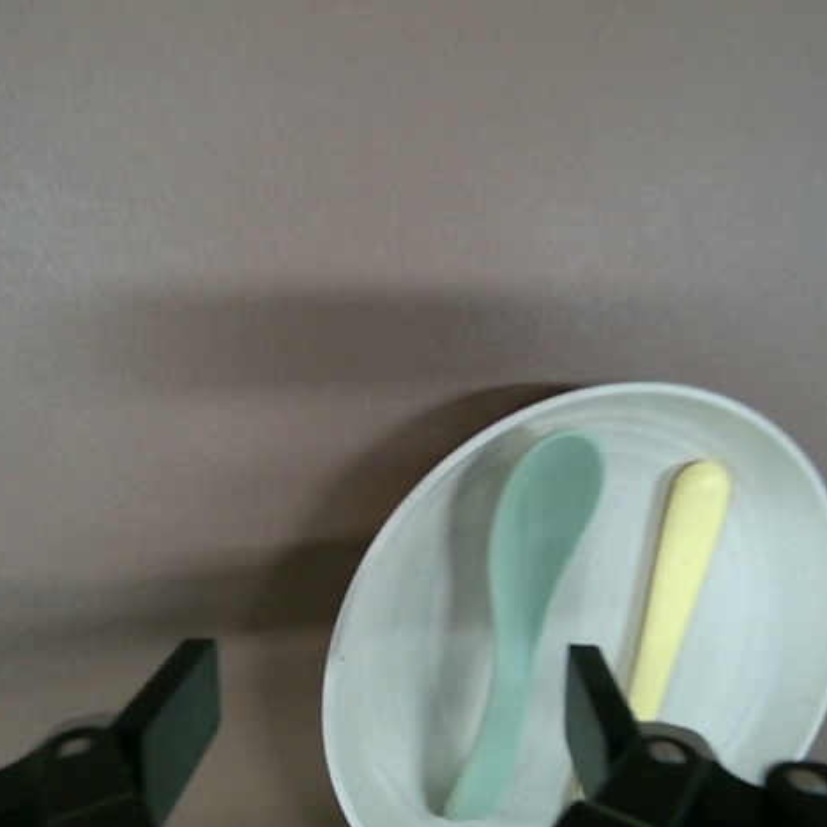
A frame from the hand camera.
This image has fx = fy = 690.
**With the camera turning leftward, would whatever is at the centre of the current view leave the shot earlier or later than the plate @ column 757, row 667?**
later

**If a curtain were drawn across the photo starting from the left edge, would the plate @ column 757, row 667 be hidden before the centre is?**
no

